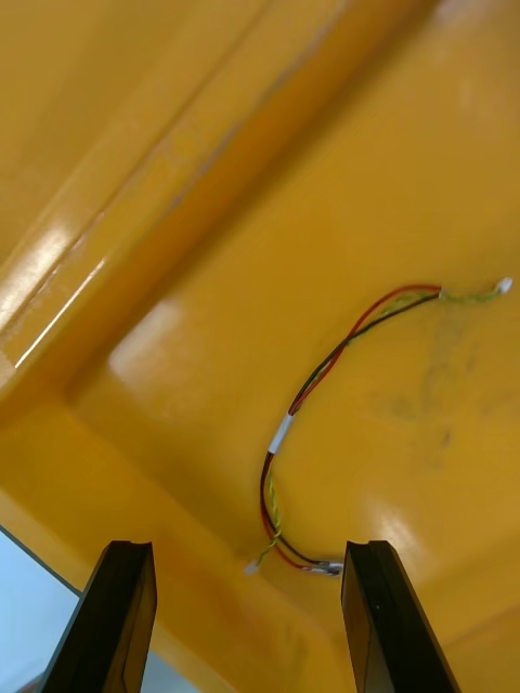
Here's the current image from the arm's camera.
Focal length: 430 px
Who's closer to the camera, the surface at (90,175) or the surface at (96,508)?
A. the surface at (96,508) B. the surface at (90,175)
B.
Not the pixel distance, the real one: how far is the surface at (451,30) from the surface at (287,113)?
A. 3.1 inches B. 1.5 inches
A.
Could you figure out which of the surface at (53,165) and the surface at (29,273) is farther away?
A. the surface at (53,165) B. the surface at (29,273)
A.
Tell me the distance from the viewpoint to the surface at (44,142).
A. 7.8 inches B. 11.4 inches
A.
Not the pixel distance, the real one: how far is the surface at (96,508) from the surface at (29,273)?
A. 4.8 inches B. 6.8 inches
A.
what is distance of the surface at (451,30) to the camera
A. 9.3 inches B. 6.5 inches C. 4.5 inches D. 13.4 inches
B.
